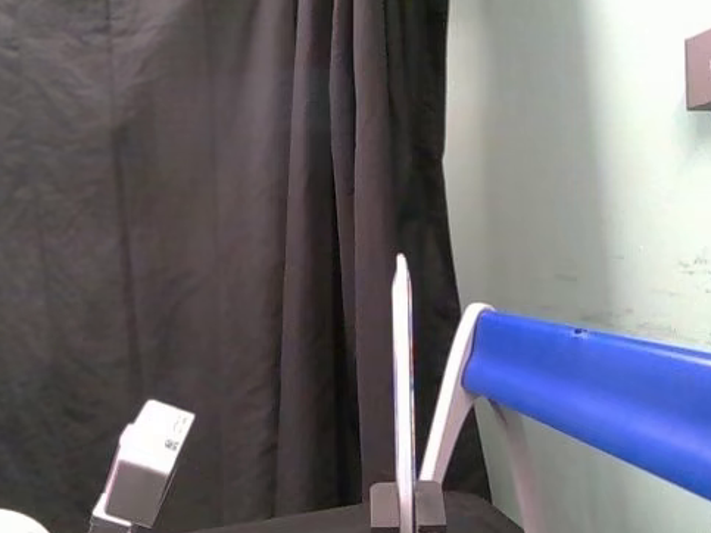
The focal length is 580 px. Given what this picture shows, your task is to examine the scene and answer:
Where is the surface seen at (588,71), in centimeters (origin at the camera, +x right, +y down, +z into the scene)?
(36.2, -30.3, 90.0)

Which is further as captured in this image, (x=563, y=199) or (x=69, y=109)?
(x=69, y=109)

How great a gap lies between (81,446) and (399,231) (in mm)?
797

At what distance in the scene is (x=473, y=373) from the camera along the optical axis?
19.10 inches

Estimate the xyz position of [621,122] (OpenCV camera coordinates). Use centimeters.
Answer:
(38.6, -20.8, 83.4)

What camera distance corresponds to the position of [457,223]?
133.1 centimetres

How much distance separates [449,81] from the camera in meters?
1.333

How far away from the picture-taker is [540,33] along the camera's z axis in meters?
1.012

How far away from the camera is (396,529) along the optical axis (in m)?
0.149

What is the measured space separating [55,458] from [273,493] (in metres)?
0.464

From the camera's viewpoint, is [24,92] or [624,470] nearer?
[624,470]

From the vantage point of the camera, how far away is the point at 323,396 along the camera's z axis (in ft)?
3.367

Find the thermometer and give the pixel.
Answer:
(401, 399)

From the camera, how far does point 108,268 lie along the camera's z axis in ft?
3.876

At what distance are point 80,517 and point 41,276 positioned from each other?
50.2 cm

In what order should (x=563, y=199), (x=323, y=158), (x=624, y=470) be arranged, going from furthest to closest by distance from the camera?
1. (x=323, y=158)
2. (x=563, y=199)
3. (x=624, y=470)

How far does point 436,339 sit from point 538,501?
1.538 feet

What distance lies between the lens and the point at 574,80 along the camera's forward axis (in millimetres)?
931
